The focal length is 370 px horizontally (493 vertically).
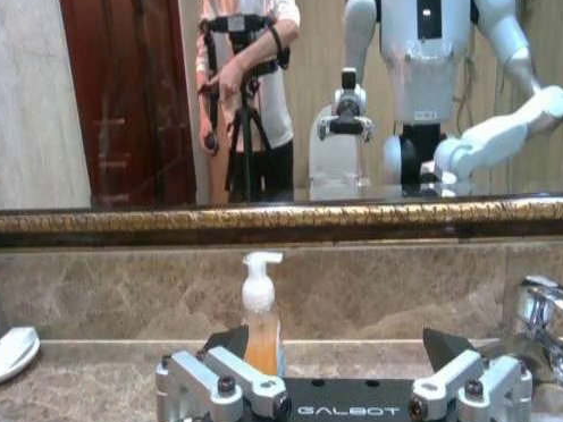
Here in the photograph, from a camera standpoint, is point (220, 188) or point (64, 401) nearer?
point (64, 401)

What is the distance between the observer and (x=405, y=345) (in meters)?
0.51

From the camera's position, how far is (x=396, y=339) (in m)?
0.52

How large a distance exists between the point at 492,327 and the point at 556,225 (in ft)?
0.44

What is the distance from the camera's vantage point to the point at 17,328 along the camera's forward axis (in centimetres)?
59.2

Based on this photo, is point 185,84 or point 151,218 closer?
point 151,218

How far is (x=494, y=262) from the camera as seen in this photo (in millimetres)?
479

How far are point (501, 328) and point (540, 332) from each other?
10.1 cm

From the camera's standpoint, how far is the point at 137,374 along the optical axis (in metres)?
0.52

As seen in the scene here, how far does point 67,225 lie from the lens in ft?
1.88

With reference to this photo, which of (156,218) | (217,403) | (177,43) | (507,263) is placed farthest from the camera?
(177,43)

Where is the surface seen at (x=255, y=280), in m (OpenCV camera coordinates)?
(-0.029, 0.061, 0.438)

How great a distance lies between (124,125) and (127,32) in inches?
12.34

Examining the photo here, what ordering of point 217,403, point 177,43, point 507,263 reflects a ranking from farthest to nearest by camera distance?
point 177,43, point 507,263, point 217,403

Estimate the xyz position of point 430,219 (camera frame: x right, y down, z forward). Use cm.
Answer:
(20.2, 0.8, 48.3)

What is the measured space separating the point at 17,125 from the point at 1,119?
0.04 metres

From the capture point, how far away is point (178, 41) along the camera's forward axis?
1.75m

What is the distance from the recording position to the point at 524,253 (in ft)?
1.54

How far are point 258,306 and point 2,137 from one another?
799 millimetres

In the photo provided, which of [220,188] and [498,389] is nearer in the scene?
[498,389]

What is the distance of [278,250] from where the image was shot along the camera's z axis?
1.747 feet

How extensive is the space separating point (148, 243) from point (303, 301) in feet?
0.78

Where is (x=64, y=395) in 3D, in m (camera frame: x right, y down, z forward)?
(-0.281, 0.180, 0.507)
